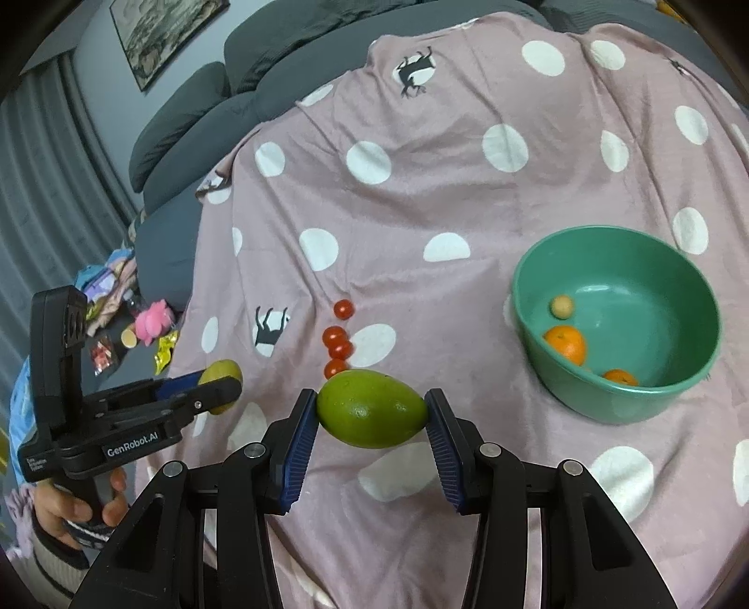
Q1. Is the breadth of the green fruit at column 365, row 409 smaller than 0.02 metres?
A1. no

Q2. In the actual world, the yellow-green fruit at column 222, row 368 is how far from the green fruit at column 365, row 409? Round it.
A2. approx. 0.14 metres

